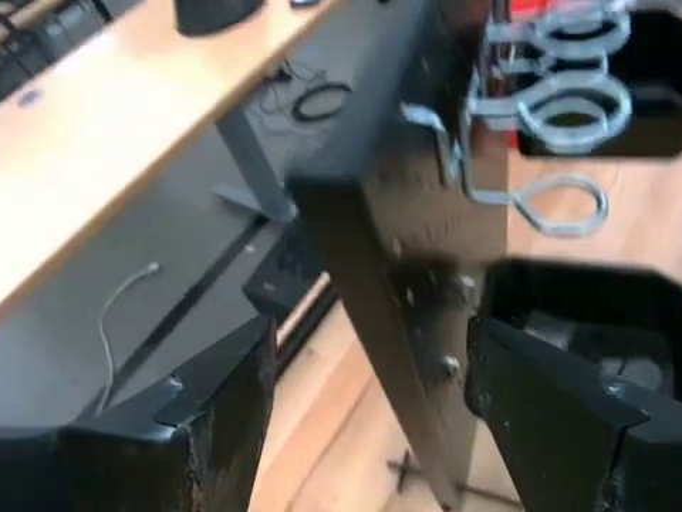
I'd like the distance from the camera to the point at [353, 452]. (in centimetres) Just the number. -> 47.6
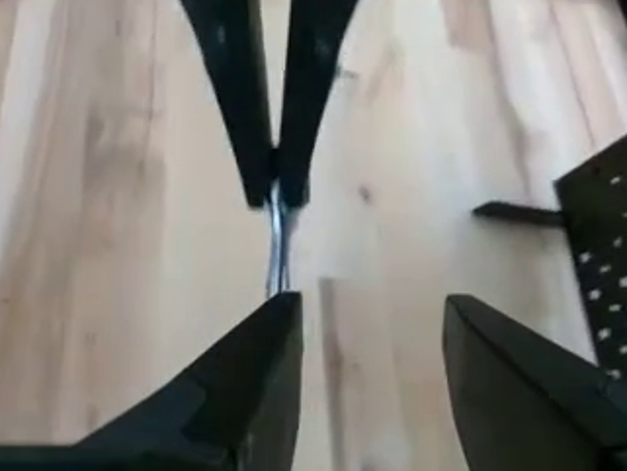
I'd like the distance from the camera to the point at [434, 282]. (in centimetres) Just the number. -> 40.0
